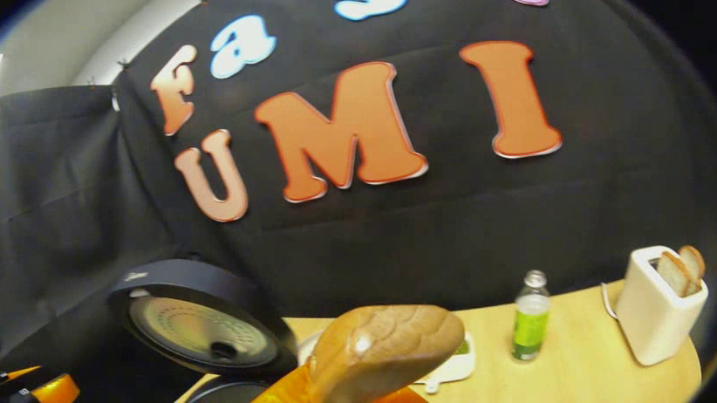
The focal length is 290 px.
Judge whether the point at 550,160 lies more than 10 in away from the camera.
yes
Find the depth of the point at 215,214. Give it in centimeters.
roughly 79.3 cm
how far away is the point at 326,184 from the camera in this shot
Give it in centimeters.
roughly 65.5 cm
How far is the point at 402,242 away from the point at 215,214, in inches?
roughly 22.7 in
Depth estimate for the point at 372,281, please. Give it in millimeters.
roughly 686 mm
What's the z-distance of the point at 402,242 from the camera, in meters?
roughly 0.633 m
